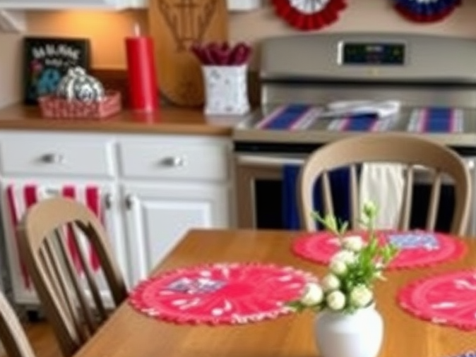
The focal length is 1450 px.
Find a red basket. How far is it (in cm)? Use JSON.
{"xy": [81, 107], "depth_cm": 377.4}
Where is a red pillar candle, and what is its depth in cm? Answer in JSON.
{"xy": [141, 73], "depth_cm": 389.7}
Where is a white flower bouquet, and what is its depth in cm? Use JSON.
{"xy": [349, 268], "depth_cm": 216.9}
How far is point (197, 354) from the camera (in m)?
2.287
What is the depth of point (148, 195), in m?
3.793
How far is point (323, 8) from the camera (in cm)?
391.4
